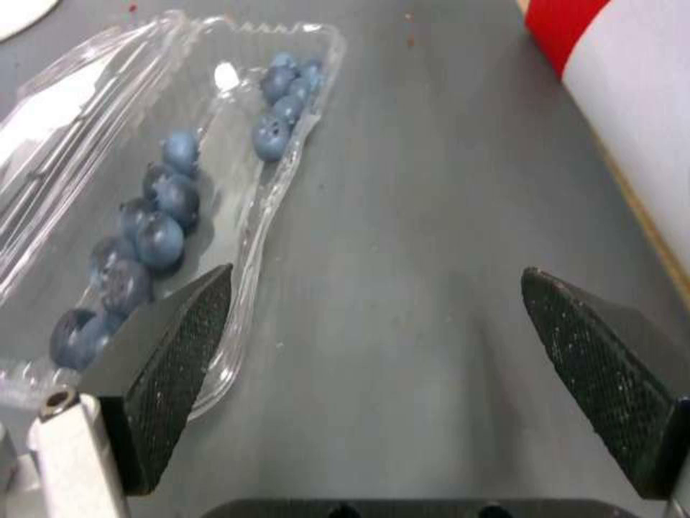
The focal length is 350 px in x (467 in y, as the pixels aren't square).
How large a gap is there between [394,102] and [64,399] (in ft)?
0.705

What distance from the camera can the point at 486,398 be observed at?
0.130 meters

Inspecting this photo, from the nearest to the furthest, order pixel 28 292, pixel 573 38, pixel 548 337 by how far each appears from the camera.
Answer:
pixel 548 337 < pixel 28 292 < pixel 573 38

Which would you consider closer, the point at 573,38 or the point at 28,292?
the point at 28,292

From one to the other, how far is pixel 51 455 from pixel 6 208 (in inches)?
8.18

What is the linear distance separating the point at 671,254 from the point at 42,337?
28.5 cm

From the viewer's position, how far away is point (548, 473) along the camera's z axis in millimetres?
116

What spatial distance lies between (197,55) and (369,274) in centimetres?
22.4

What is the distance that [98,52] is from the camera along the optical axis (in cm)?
29.3

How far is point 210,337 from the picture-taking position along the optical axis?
0.342ft

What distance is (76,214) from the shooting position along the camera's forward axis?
195mm

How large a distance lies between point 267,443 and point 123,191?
15.1 cm

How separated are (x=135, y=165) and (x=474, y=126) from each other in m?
0.212

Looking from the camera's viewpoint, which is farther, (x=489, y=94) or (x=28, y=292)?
(x=489, y=94)

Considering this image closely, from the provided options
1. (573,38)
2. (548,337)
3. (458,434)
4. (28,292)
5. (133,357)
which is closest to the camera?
(133,357)

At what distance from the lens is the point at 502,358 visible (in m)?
0.138

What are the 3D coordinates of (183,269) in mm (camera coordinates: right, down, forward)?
(-81, 2, 172)

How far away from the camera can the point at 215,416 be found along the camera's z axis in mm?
133

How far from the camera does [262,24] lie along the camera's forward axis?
0.305 m

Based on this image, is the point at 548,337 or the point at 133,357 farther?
the point at 548,337

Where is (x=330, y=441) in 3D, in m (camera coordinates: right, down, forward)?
(-0.005, 0.049, 0.126)

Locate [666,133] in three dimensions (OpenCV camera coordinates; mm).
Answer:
(136, -41, 145)

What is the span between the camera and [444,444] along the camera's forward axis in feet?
0.403
